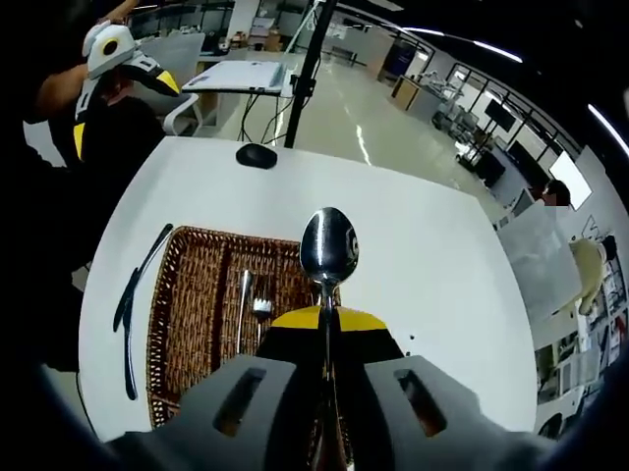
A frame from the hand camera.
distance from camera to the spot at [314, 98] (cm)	313.1
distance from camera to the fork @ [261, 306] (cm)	26.7
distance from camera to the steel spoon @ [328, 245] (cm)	14.9
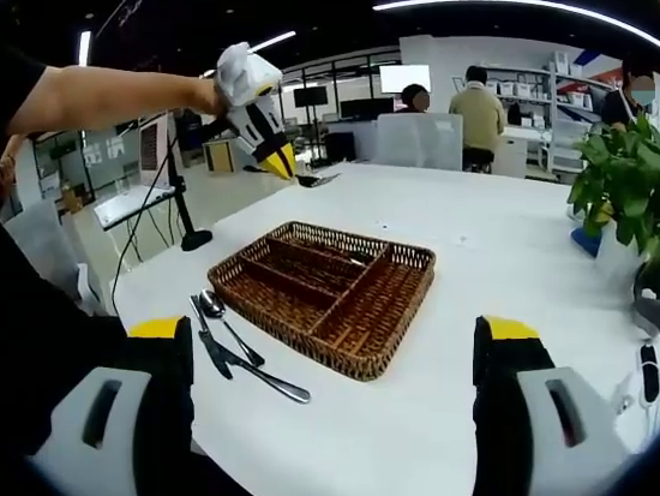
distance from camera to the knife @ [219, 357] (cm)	33.0
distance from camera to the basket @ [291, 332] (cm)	32.4
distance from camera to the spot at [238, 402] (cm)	26.6
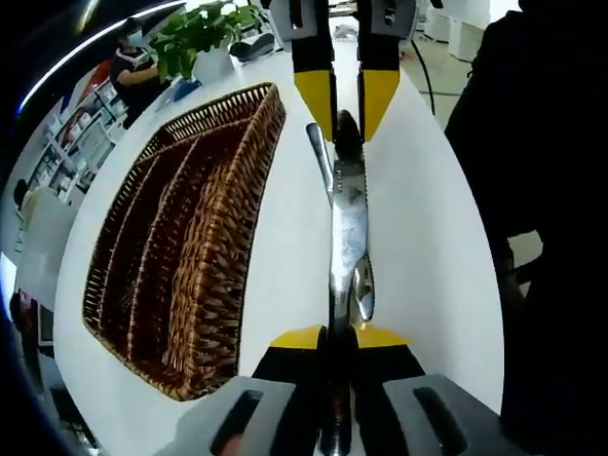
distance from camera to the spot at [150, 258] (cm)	16.2
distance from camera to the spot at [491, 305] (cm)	10.4
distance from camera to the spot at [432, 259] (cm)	13.5
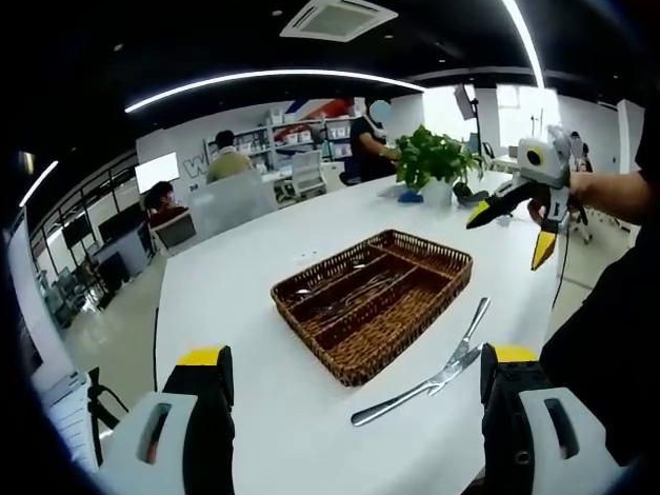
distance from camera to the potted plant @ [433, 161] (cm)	71.2
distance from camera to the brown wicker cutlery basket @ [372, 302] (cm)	36.1
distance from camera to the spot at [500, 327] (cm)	27.6
